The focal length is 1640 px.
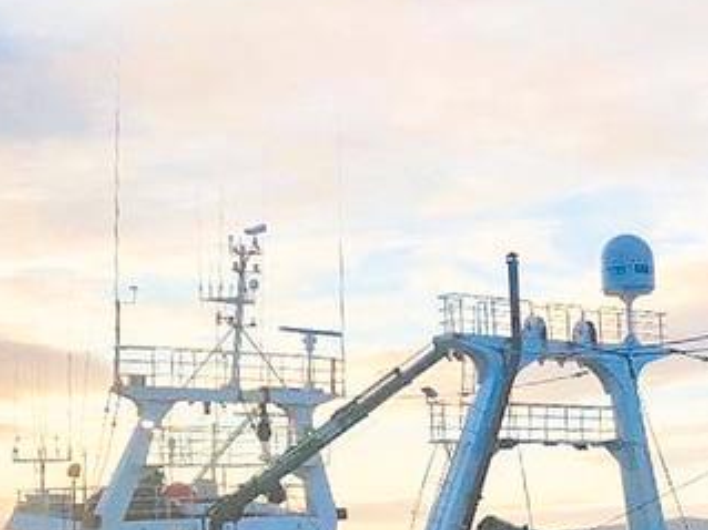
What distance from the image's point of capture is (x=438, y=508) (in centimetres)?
2691

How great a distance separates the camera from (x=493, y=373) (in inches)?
1062

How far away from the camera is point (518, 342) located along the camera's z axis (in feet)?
88.1

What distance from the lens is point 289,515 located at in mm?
31873

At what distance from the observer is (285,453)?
3121cm

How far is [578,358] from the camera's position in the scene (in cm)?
2781

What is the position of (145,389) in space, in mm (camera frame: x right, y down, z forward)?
(-3860, 2340, 31682)

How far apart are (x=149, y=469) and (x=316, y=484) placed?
324 cm

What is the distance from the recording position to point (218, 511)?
1178 inches

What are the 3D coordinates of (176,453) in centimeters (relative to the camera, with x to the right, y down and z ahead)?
(-333, 360, 3204)

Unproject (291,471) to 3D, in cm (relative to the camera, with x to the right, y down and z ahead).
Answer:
(-114, 387, 3117)

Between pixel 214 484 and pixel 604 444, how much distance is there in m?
8.28

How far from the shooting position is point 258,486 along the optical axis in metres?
30.4

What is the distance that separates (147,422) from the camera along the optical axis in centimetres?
3159
